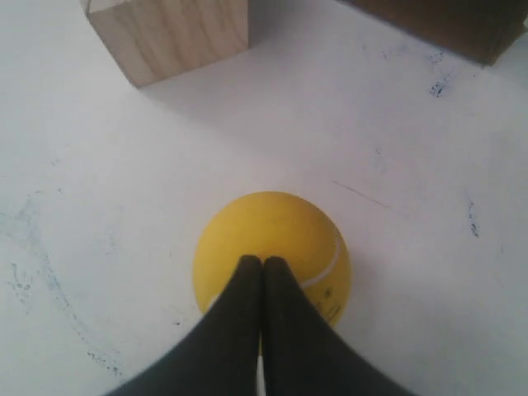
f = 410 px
(1) Checking: how far is the pale wooden cube at (x=158, y=39) from my camera right now, in m? No need to be exact. Reply in plain English.
Solution: Relative to the camera, the pale wooden cube at (x=158, y=39) sits at a depth of 0.17 meters.
(2) Could you work out how far sideways the hand needs to shift to line up with the pale wooden cube at (x=158, y=39), in m? No need to be exact. Reply in plain English.
Solution: Centering the tool tip on the pale wooden cube at (x=158, y=39) calls for a sideways translation of 0.04 meters to the left.
(3) Up or down relative to the camera picture to get the arm pointing at the pale wooden cube at (x=158, y=39)? Reply in plain English.
Solution: In the gripper's camera frame, the direction toward the pale wooden cube at (x=158, y=39) is up.
